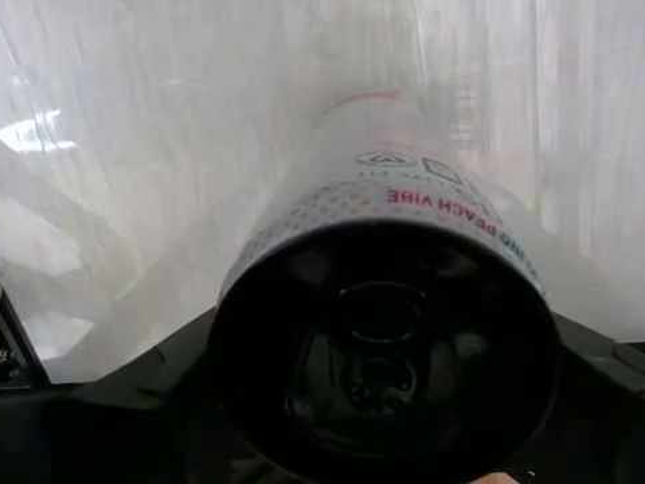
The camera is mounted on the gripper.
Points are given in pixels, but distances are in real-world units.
Q1. Straight-line distance, pixel (62, 313) to pixel (536, 168)? Tell me briefly.
A1. Approximately 29.0 cm.

Q2. Quick one: pixel (552, 199) nearer the lens than pixel (62, 313)?
A2. yes

Q3. Between pixel (374, 406) and pixel (507, 70), what's the distance? Tell me briefly.
A3. Roughly 17.3 cm.

Q4. how far pixel (122, 276) from pixel (552, 199)
Tell me briefly.
A4. Around 24.2 cm, point to point.

Q5. please estimate depth for pixel (122, 276)
Tell me briefly.
A5. Looks like 26.3 cm.

